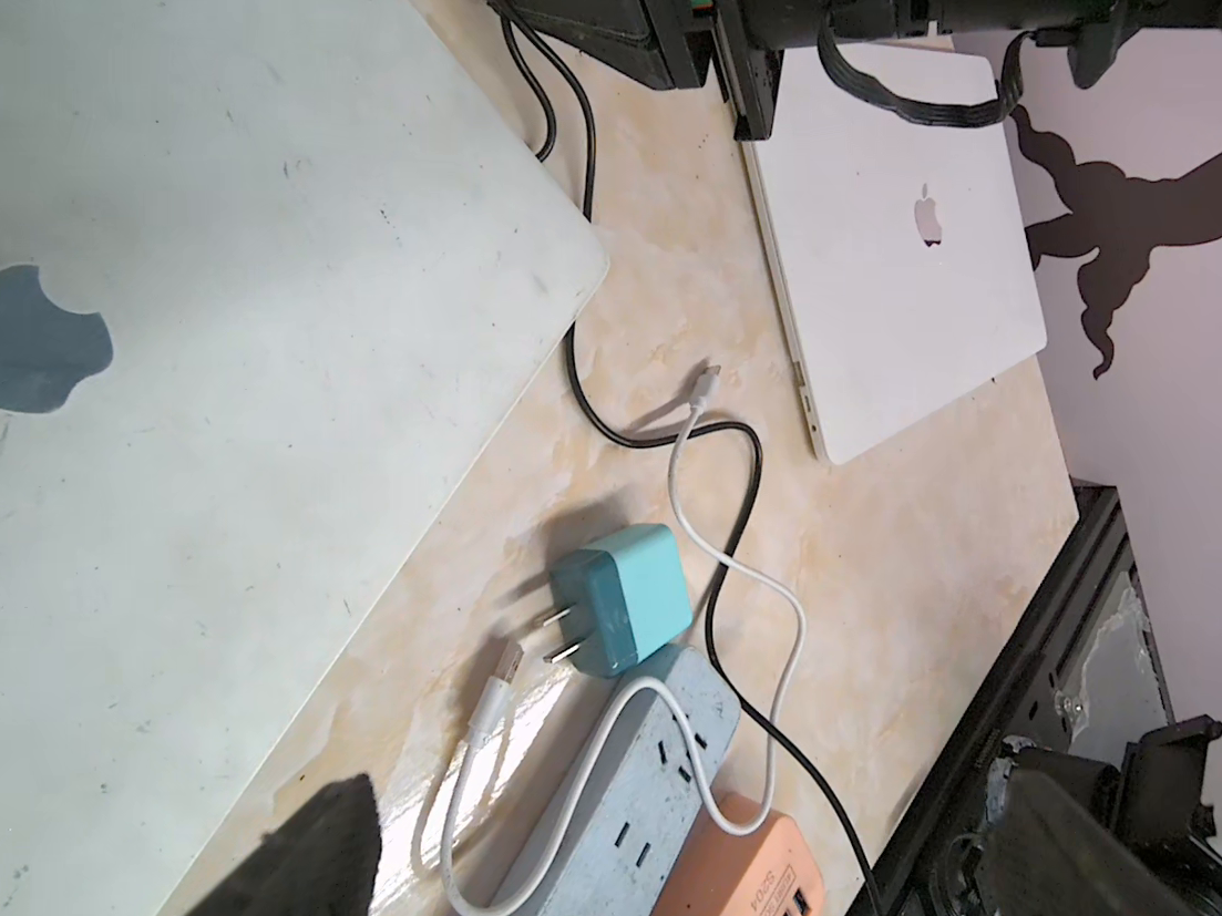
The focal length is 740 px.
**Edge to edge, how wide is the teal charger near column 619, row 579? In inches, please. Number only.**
1.9

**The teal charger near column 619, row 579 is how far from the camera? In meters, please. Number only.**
0.269

